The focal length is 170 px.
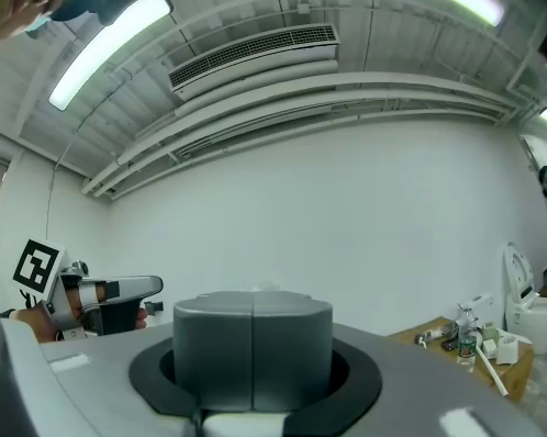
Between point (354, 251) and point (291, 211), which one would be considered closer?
point (354, 251)

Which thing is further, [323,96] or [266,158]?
[266,158]

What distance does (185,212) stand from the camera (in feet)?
4.94

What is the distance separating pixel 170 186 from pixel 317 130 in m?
1.64

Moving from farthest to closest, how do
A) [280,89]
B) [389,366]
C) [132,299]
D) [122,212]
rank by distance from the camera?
1. [122,212]
2. [280,89]
3. [132,299]
4. [389,366]

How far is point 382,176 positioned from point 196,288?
6.066 feet

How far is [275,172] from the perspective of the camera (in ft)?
4.70

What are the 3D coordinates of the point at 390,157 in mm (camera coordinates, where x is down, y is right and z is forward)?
(-548, 1026, 1287)

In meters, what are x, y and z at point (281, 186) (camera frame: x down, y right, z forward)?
(-0.272, 0.070, 1.387)

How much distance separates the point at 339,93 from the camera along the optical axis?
114.5 cm

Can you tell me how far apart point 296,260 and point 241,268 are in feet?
1.43

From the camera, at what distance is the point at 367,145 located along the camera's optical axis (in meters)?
1.36

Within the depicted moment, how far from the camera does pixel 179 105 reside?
132.5cm

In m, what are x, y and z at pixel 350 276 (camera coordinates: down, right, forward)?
(0.402, 0.561, 1.097)

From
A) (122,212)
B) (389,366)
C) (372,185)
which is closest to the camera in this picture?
(389,366)

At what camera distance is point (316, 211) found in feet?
4.18

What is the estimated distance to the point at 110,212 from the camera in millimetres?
1829

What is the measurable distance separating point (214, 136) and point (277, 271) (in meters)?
1.38

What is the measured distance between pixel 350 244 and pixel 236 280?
915mm

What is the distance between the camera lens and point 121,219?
1718 mm

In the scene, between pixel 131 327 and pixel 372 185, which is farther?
pixel 372 185

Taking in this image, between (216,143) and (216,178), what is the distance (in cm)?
40.6

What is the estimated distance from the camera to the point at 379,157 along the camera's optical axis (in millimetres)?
1305
